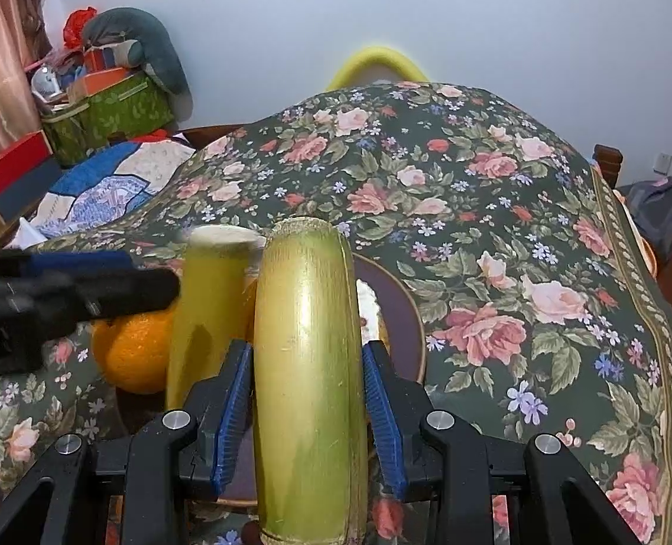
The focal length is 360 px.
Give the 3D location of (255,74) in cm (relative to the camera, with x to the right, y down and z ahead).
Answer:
(-32.3, -82.9, 134.9)

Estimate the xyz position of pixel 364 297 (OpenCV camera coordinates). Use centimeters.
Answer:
(1.8, 1.6, 22.4)

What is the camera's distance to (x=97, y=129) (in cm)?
119.2

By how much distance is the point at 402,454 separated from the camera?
0.235 ft

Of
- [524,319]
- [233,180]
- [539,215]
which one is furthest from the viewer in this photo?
[233,180]

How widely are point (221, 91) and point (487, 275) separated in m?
1.55

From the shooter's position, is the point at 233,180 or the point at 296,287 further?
the point at 233,180

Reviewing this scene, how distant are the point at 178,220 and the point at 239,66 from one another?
1.22m

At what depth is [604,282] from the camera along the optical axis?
0.26 meters

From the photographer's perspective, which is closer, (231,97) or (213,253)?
(213,253)

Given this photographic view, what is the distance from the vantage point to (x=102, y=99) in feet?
3.74

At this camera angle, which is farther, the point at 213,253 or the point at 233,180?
the point at 233,180

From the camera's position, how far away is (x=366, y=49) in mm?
1170

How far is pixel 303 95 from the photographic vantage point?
1.37 metres

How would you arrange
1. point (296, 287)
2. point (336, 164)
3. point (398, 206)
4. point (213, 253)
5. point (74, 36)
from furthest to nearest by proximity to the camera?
point (74, 36)
point (336, 164)
point (398, 206)
point (213, 253)
point (296, 287)

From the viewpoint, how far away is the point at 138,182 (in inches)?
32.23

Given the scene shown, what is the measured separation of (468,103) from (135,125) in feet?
4.62

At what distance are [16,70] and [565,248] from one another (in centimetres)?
207.0

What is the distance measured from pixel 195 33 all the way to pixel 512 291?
161.2cm

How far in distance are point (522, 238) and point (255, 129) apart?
18.09 inches

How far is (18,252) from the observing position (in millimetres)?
122

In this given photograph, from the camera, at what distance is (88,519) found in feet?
0.16

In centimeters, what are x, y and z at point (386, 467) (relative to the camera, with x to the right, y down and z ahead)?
(1.3, 4.5, 7.6)
